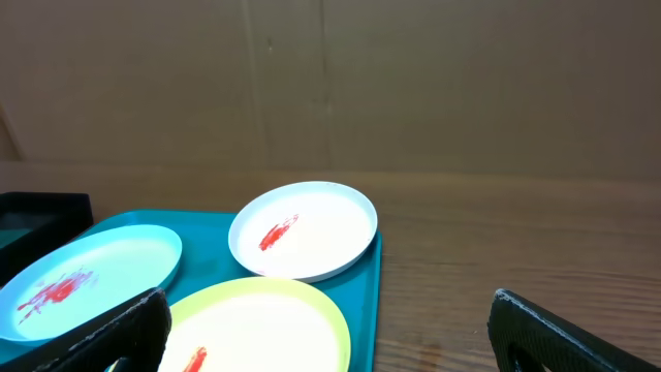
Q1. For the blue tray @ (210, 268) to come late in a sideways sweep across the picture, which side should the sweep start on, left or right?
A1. right

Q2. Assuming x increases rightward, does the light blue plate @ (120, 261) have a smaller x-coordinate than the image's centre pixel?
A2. yes

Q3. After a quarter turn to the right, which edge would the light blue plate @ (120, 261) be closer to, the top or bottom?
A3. top

